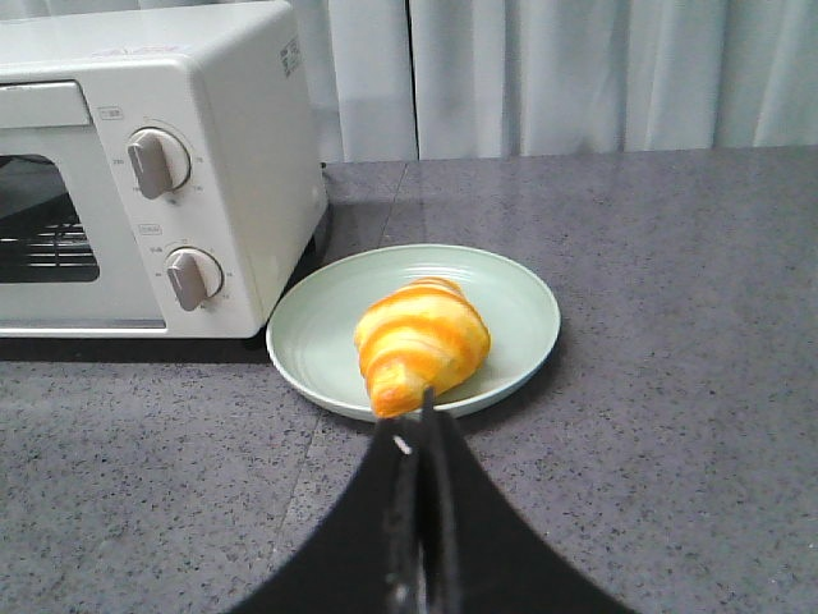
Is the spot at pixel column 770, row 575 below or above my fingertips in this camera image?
below
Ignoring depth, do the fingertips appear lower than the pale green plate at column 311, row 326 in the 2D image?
yes
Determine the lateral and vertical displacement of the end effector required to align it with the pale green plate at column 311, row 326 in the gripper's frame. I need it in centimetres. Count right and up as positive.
(-7.3, -11.1)
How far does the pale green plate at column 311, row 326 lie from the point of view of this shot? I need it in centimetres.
45.2
